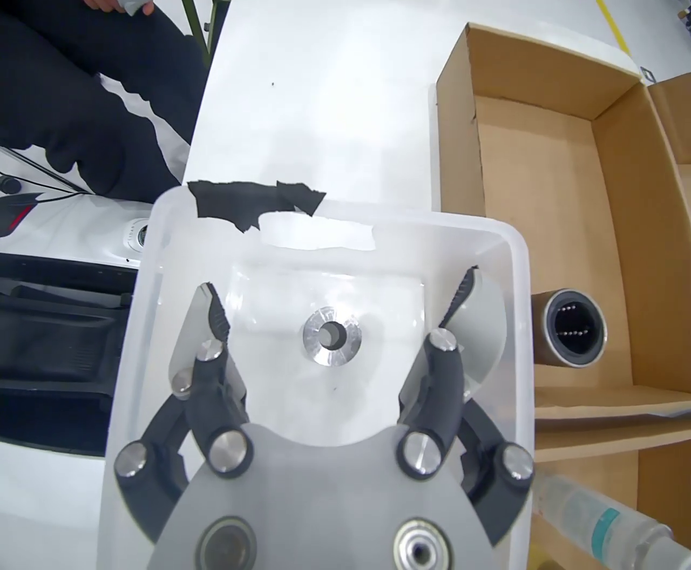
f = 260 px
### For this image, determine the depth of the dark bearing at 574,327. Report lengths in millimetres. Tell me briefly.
Around 167 mm.

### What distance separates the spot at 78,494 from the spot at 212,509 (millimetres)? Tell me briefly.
About 578 mm.

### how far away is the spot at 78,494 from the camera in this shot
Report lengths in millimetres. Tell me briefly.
355 mm from the camera.

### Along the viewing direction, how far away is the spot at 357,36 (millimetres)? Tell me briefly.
285 mm, roughly.

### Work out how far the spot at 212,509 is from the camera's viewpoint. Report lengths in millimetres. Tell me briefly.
Depth: 48 mm.

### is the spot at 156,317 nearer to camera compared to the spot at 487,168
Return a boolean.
true

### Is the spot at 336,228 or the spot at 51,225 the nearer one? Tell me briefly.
The spot at 336,228, by the look of it.

